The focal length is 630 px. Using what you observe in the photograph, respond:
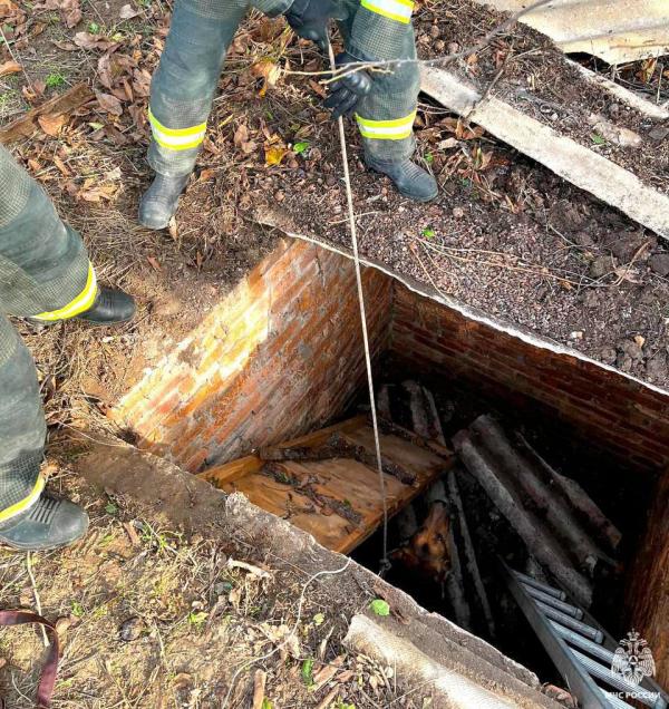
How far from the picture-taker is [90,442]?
2.74 m

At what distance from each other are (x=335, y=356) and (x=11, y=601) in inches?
95.4

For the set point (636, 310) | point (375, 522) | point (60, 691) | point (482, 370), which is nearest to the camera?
point (60, 691)

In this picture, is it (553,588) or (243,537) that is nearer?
(243,537)

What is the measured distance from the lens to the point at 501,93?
3076mm

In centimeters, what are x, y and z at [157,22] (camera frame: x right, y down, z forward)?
(-100, -189, 361)

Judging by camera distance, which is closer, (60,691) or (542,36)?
(60,691)

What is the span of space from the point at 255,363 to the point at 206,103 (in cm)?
134

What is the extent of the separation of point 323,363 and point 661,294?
204 cm

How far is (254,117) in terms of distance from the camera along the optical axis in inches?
131

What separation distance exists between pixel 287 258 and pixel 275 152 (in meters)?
0.55

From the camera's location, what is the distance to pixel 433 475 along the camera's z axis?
13.4 feet

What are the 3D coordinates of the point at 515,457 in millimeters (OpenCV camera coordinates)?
(1225, 697, 4285)

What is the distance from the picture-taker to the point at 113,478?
2629 millimetres

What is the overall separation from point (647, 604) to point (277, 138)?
2.95m

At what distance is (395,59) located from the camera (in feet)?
7.82

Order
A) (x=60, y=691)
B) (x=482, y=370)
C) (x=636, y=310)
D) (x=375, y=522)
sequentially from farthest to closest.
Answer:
1. (x=482, y=370)
2. (x=375, y=522)
3. (x=636, y=310)
4. (x=60, y=691)

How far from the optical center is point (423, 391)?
16.4ft

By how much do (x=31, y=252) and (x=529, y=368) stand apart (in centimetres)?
311

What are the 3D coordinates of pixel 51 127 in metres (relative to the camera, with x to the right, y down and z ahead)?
(-1.48, -1.19, 3.33)

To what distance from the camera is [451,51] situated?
3.19 m

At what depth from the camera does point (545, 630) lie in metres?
2.99

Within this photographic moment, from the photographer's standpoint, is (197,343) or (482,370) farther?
(482,370)
